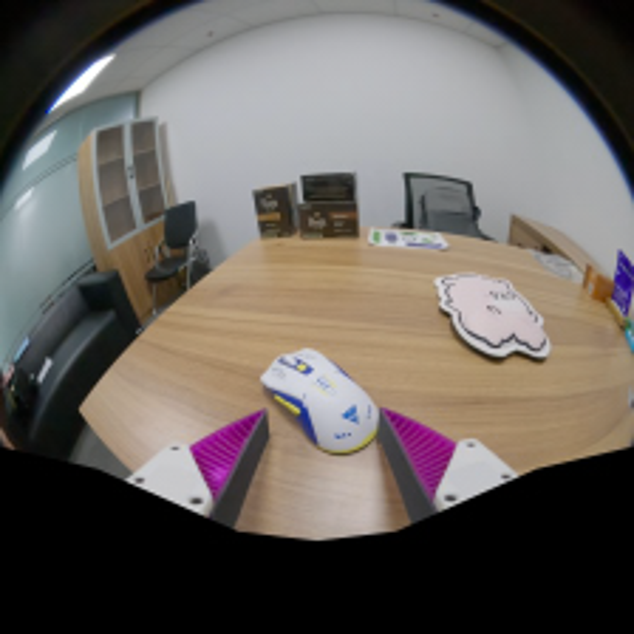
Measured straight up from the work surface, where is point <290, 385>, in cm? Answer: 3.4 cm
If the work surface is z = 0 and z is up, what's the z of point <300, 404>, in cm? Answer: 3.0 cm
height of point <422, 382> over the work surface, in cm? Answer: 0.0 cm
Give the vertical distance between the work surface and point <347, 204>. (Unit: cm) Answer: 9.1 cm
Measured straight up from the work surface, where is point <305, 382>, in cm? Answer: 3.7 cm
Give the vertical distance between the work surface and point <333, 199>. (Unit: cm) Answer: 10.4 cm
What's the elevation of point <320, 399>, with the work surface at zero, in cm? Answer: 3.5 cm
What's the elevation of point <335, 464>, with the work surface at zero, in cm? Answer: 0.0 cm
